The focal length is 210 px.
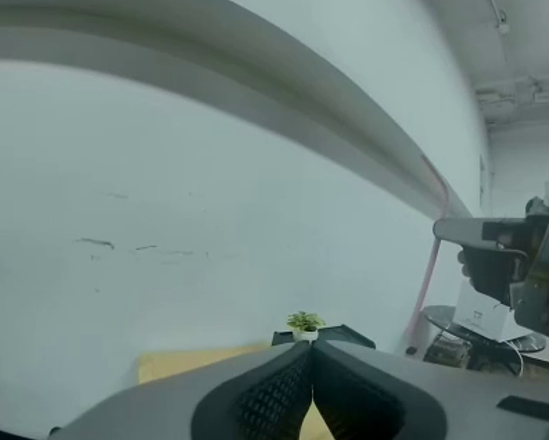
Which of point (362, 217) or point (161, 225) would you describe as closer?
point (161, 225)

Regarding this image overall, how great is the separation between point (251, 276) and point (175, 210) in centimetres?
24.9

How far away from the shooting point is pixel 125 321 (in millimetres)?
389

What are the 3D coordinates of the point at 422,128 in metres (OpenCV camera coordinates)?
(0.575, -0.386, 0.687)

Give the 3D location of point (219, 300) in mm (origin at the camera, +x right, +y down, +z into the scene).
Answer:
(-140, 198, 496)

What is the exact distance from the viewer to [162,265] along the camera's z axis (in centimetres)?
43.5

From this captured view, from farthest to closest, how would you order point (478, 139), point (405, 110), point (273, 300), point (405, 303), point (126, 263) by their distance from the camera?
point (478, 139) → point (405, 303) → point (405, 110) → point (273, 300) → point (126, 263)

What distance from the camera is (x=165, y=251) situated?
438 millimetres

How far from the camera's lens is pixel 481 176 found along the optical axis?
4.937ft

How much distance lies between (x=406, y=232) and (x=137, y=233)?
1099 mm

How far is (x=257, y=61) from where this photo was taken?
480 mm

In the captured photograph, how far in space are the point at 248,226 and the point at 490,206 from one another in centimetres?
304.3

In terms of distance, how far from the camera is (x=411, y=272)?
99.3 centimetres

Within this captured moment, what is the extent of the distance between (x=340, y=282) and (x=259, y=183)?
0.449 meters

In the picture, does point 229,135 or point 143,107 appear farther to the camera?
point 229,135

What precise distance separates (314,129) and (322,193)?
0.200m

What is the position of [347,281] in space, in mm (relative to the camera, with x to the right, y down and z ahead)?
(269, 226, 720)

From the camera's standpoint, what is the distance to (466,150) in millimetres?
1129

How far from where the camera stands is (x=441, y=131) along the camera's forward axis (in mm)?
818

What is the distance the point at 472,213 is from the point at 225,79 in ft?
6.102

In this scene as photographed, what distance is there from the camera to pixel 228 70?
0.479 meters

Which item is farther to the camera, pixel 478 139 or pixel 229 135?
pixel 478 139

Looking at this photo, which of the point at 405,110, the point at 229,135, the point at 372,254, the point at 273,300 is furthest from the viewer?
the point at 372,254
